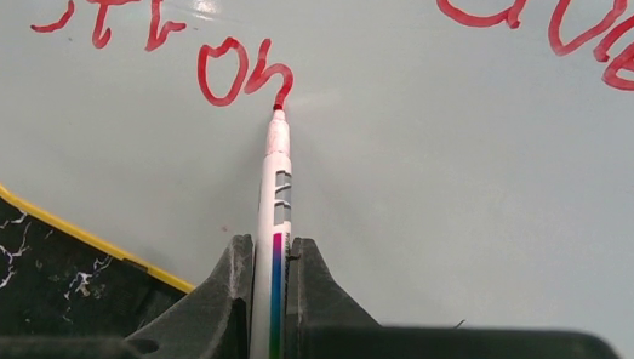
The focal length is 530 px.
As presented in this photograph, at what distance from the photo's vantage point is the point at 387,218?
0.21 m

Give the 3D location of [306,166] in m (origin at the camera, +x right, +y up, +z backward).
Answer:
(-0.004, 0.005, -0.208)

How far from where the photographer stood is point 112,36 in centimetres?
20.4

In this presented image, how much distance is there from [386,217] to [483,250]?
0.04 meters

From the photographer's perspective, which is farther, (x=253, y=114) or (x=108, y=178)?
(x=108, y=178)

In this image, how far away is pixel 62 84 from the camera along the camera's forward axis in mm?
222

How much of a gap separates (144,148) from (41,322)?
4.78 inches

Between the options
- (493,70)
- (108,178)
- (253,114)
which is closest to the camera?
(493,70)

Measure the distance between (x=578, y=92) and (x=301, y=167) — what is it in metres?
0.10

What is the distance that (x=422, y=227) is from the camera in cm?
20.6

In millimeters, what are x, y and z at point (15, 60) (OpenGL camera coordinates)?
(-130, 52, -223)

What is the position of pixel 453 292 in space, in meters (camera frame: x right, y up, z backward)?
(0.056, -0.047, -0.217)

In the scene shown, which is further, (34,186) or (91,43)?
(34,186)

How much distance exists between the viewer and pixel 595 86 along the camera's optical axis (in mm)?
164

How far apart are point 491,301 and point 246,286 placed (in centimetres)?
14.1

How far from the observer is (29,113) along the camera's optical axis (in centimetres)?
23.6

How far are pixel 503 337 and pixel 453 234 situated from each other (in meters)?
0.17

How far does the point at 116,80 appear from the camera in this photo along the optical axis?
8.40 inches

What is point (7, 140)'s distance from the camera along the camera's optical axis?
0.25 metres

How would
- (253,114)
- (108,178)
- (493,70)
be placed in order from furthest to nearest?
(108,178) > (253,114) > (493,70)

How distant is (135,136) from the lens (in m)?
0.23

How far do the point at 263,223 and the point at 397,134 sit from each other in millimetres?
69
